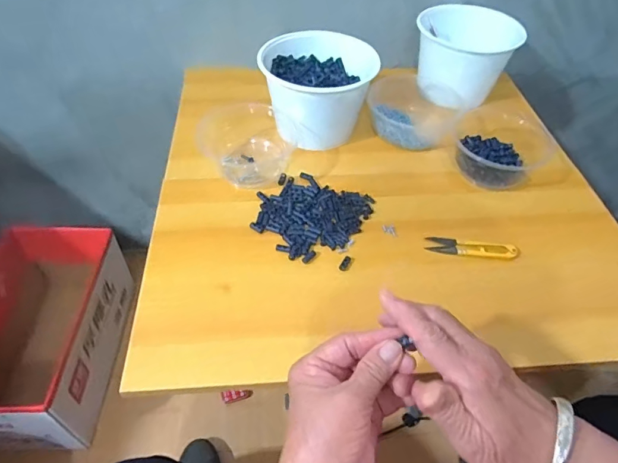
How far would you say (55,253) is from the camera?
90.9cm

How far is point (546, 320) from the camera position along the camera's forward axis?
18.40 inches

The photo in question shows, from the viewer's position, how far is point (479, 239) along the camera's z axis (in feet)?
1.722

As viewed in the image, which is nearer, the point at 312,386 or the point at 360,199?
the point at 312,386

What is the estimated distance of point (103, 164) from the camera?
2.966ft

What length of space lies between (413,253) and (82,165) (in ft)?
2.390

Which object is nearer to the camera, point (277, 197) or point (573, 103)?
point (277, 197)

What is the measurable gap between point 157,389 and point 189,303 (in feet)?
0.308

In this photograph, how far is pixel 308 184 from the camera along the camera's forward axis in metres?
0.580

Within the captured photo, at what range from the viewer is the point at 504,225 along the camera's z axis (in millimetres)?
537

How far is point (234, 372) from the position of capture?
0.424 metres

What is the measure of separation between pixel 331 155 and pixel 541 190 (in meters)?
0.279

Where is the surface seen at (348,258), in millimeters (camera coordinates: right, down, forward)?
(45, 31, 502)

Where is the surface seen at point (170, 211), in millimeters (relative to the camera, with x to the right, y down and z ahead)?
(-170, -24, 538)

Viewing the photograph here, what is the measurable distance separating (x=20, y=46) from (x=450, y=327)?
31.92 inches

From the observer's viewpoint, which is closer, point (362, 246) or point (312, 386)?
point (312, 386)

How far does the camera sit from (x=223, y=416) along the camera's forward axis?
832mm

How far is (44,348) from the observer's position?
905 mm

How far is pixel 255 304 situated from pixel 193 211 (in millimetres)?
151

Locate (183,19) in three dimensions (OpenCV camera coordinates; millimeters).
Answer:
(-198, -337, 694)

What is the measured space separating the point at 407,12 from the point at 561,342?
550 mm

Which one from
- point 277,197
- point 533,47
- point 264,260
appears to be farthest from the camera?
point 533,47

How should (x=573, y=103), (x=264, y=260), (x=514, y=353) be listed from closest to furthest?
1. (x=514, y=353)
2. (x=264, y=260)
3. (x=573, y=103)
